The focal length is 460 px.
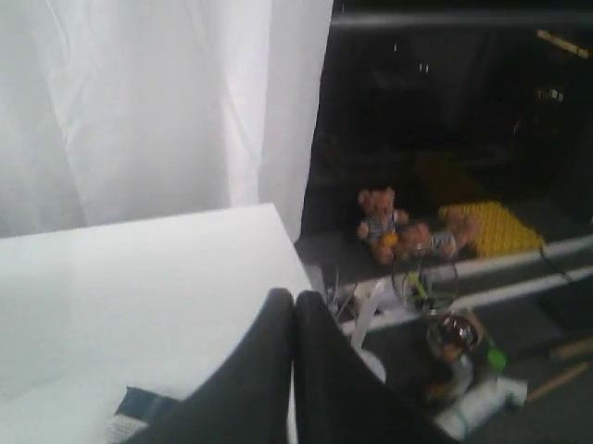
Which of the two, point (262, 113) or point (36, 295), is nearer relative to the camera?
point (36, 295)

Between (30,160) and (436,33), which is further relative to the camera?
(436,33)

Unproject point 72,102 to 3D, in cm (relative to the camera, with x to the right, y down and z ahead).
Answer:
(-32.6, -14.7, 67.4)

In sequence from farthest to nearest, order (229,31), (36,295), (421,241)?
(421,241) > (229,31) > (36,295)

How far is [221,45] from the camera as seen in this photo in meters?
0.686

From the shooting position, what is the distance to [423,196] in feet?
6.136

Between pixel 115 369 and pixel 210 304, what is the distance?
13.3cm

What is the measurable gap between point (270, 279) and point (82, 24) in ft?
1.399

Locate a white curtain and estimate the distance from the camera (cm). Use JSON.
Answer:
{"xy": [140, 92], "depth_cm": 69.6}

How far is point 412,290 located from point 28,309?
119.6 cm

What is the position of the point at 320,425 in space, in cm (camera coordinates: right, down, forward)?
(0.3, 3.1, 6.3)

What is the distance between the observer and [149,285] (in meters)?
0.608

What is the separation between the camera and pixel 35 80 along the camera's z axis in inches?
25.25

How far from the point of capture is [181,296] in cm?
59.7

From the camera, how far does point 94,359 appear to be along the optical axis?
1.680 ft

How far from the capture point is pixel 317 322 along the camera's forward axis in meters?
0.098

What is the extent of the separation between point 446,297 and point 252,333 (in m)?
1.510

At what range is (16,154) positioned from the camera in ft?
2.268
